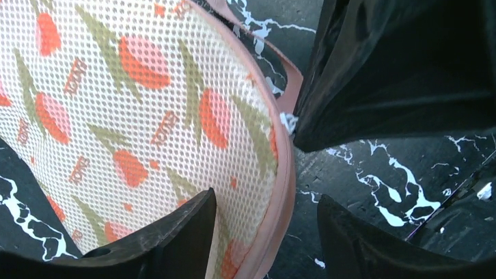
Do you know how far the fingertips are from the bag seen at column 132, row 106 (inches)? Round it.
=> Roughly 3 inches.
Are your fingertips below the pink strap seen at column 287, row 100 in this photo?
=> Yes.
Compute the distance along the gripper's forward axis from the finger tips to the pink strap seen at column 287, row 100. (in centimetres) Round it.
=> Roughly 9 centimetres.
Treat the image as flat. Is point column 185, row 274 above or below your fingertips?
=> Below.
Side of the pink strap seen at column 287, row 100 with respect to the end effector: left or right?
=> Right.
